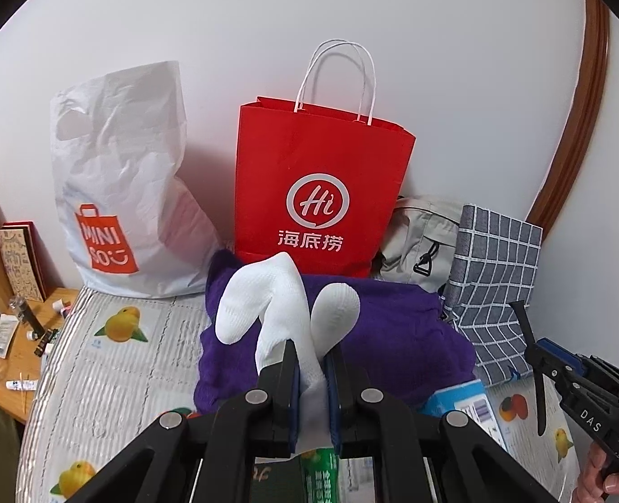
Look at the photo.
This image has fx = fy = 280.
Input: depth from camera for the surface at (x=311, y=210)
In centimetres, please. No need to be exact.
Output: I'd say 38 cm.
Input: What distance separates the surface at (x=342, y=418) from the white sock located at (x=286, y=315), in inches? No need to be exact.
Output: Looks like 2 in.
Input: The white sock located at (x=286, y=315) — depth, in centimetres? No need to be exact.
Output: It's 11 cm away.
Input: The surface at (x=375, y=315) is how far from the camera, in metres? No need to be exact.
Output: Depth: 0.43 m.
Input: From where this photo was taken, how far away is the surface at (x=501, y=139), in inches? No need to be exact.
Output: Approximately 18 in.
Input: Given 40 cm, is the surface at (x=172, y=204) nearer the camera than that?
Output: Yes
